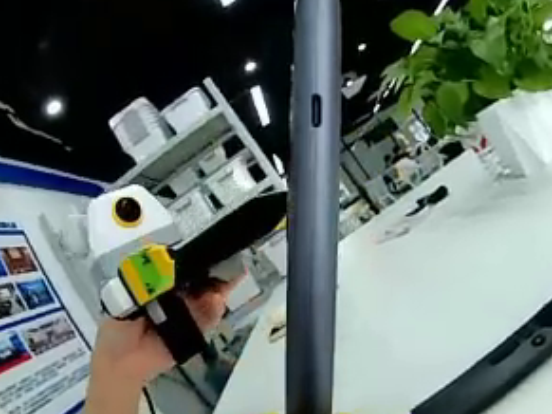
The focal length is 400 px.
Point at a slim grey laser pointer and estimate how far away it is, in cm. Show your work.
Location: (313, 192)
Endpoints: (288, 240), (336, 241)
Apparent size = √((336 - 288)² + (241 - 240)²) = 48 px
True size ≈ 1.2 cm
Distance = focal length · true size / apparent size = 400 · 1.2 / 48 = 10.0 cm
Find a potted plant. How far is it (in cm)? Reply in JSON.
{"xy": [501, 59], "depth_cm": 44.3}
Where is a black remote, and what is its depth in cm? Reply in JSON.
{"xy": [518, 354], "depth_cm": 19.5}
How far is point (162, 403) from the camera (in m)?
2.43
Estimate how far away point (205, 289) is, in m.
0.31
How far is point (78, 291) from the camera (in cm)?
238.5
